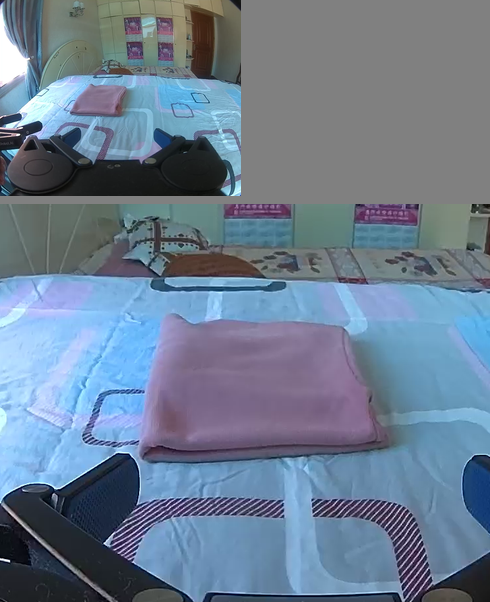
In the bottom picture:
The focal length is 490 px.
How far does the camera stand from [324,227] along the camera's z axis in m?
2.700

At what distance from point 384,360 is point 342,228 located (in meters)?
2.294

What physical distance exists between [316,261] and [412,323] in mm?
1390

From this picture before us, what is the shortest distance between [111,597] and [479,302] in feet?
2.939

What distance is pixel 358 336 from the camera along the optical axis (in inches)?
27.86

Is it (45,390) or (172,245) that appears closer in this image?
(45,390)

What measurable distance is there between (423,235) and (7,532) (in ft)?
9.956

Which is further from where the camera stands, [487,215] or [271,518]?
[487,215]

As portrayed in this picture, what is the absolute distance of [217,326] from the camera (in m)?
0.667

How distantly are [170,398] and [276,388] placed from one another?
11.8 centimetres

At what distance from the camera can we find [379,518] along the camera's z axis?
0.406m

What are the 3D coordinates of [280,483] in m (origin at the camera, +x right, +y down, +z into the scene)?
(0.032, 0.074, 0.451)

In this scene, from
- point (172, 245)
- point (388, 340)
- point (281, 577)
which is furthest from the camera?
point (172, 245)

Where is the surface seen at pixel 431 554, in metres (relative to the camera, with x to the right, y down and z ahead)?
(0.146, 0.125, 0.366)

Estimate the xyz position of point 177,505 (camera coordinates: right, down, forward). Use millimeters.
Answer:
(-60, 90, 426)

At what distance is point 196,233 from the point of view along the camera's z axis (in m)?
2.050

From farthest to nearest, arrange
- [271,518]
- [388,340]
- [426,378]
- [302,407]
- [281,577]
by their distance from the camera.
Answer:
1. [388,340]
2. [426,378]
3. [302,407]
4. [271,518]
5. [281,577]

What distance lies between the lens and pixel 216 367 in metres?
0.571

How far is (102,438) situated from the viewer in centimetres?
50.9

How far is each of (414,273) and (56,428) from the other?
1776mm

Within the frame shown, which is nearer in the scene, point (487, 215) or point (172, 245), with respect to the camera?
point (172, 245)

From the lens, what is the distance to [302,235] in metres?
2.725

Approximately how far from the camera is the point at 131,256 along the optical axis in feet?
6.080
